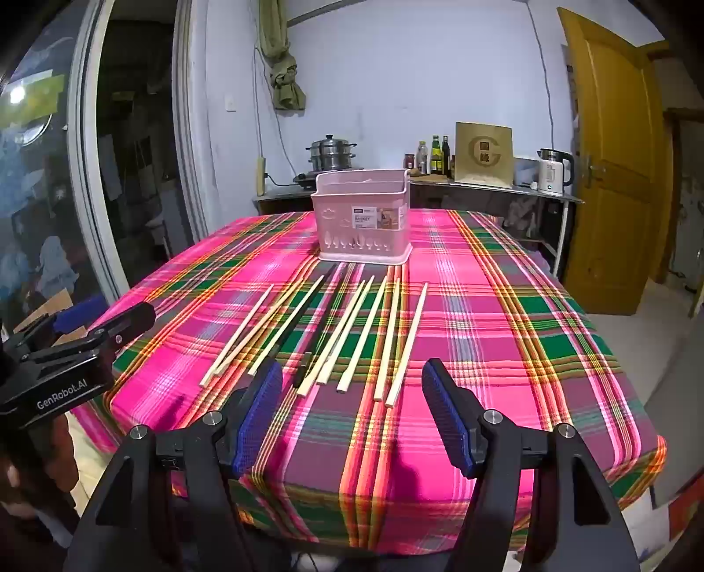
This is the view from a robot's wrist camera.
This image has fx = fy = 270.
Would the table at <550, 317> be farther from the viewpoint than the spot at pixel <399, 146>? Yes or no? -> No
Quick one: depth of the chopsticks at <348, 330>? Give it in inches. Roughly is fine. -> 11
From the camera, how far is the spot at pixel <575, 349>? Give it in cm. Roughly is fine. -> 20
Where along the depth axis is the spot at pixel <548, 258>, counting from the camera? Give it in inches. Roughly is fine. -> 50
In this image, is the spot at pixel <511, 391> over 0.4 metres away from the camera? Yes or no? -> No
